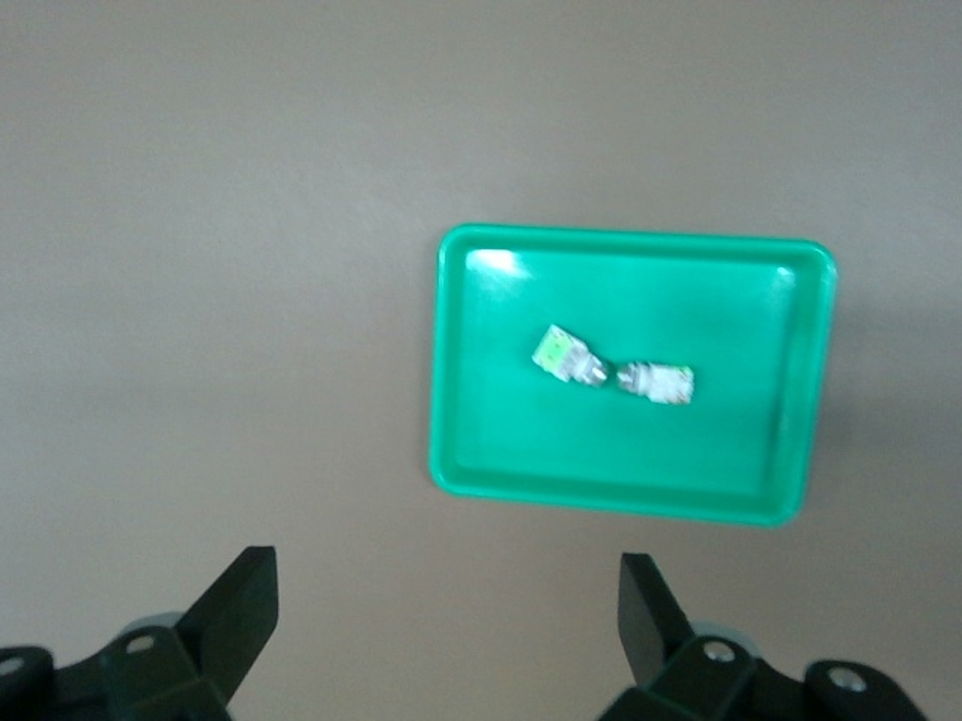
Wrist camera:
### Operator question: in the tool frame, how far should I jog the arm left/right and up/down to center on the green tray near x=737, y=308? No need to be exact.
Move 23 cm right and 8 cm up.

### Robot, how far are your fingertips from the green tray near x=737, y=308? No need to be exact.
Distance is 44 cm.

